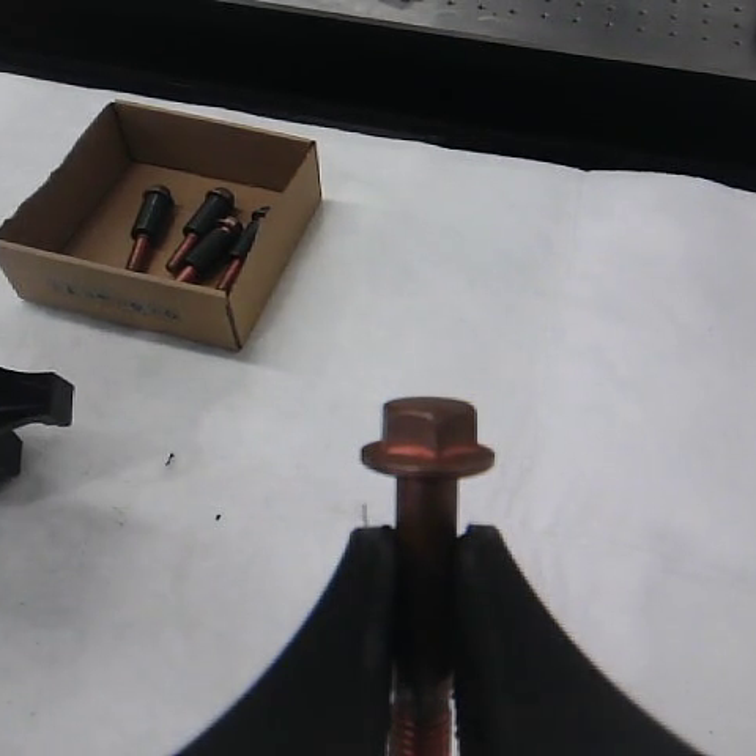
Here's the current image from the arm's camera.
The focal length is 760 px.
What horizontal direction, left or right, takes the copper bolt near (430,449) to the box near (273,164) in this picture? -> left
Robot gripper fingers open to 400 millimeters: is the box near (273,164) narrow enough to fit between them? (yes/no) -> Yes
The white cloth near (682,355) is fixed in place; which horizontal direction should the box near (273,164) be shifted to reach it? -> right
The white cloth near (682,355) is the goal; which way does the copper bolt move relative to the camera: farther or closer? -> farther
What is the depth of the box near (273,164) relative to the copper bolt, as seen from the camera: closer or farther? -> farther
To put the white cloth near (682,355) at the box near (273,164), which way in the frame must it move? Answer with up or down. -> up
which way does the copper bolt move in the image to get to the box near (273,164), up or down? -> up
